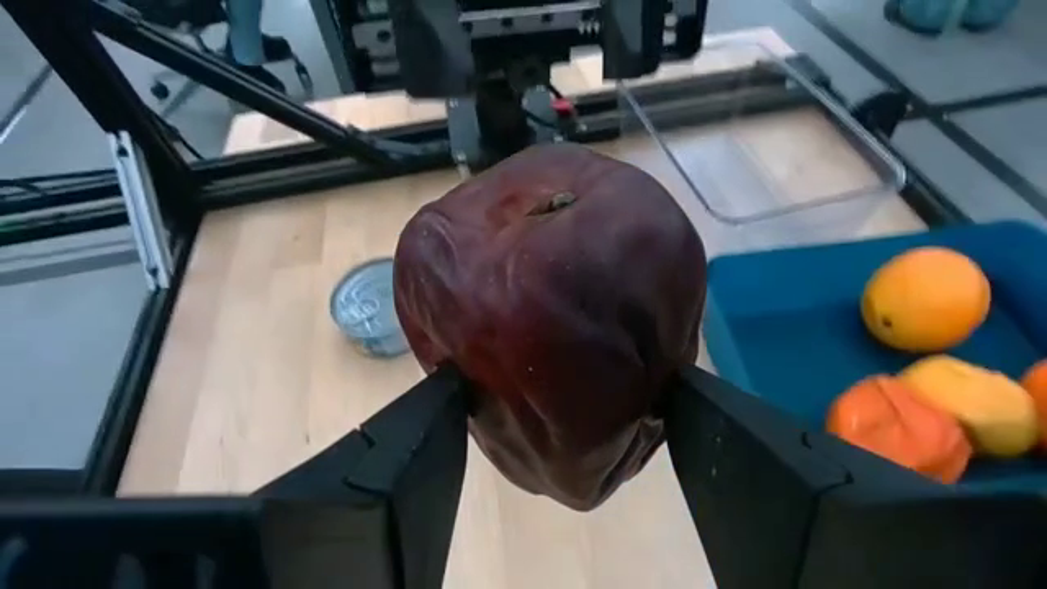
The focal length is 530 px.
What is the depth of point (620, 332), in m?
0.090
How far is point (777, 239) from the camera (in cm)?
42.6
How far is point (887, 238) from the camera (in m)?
0.398
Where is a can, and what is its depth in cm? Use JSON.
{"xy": [362, 296], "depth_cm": 44.9}
